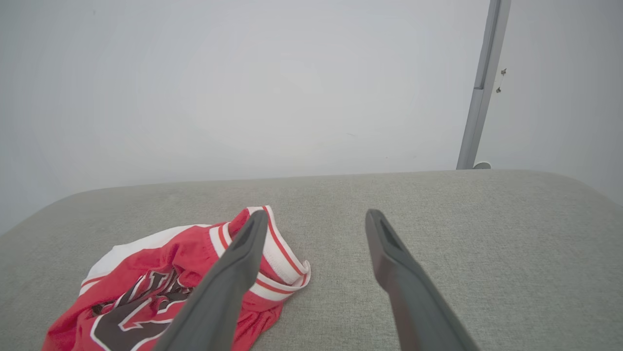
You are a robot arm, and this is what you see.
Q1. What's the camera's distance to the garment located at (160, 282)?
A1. About 19.7 cm from the camera.

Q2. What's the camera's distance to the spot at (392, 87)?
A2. About 51.9 cm from the camera.

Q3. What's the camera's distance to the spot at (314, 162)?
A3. About 62.0 cm from the camera.

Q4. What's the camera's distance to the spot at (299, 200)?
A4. About 37.8 cm from the camera.

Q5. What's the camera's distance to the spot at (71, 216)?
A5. About 45.1 cm from the camera.

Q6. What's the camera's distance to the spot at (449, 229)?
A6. About 29.1 cm from the camera.

